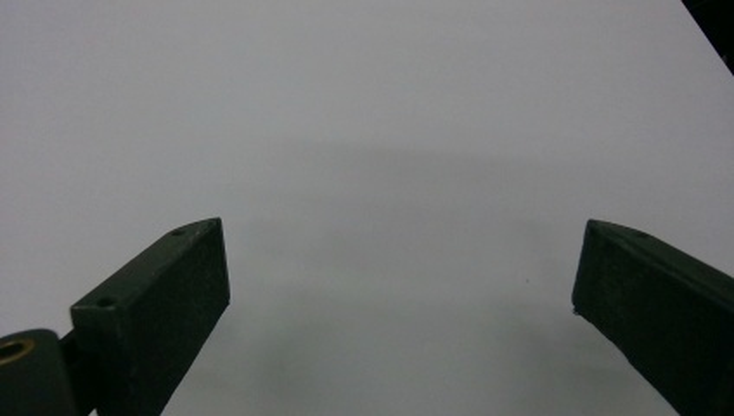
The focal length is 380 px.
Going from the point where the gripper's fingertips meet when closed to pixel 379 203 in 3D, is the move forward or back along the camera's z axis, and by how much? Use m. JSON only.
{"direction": "forward", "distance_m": 0.026}

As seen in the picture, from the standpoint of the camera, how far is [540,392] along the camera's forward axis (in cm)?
10.1

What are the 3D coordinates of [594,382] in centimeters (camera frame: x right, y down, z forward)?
(6.3, 4.8, 10.3)

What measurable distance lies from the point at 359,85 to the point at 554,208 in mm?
103

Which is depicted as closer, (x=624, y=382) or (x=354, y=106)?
(x=624, y=382)

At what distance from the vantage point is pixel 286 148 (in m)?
0.156

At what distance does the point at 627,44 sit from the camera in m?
0.200

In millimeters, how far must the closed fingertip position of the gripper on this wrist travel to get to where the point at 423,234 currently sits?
21

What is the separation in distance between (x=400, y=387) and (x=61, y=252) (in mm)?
121

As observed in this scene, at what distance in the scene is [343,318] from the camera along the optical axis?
0.372 ft

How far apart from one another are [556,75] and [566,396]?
5.82 inches

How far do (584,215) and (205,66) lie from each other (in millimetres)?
186

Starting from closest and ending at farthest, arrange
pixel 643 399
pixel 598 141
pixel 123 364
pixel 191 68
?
pixel 123 364, pixel 643 399, pixel 598 141, pixel 191 68

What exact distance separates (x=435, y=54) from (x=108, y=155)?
0.159 meters

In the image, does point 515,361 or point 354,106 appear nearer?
point 515,361

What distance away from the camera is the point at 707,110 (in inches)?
6.62

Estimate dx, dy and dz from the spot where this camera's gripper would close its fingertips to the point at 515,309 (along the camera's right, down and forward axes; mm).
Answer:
(37, 25, 2)

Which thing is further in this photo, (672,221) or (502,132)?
(502,132)

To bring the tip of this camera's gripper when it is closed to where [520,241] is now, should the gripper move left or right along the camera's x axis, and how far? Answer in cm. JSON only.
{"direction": "right", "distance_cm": 4.4}

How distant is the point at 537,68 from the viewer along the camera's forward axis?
0.616 ft

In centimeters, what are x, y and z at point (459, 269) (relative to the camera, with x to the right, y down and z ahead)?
(3.0, 2.0, 12.3)

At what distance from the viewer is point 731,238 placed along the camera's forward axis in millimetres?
129

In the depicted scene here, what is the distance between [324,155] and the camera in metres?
0.153

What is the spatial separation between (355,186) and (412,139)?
0.034 m

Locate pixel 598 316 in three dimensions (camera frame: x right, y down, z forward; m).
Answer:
(0.050, 0.023, 0.081)

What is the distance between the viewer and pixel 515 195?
0.461 ft

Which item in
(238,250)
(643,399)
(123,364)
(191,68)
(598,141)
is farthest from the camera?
(191,68)
